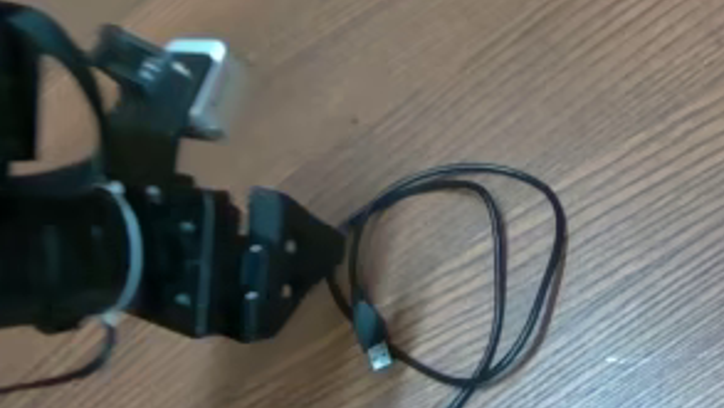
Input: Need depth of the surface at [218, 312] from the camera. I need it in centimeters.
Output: 35.7 cm.
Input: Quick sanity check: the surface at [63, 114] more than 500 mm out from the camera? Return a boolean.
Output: True
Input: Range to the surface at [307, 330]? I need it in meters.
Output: 0.505 m.
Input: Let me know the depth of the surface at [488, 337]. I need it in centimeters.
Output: 45.7 cm.
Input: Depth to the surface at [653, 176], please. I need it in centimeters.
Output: 45.8 cm.
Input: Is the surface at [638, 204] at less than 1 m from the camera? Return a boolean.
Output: True
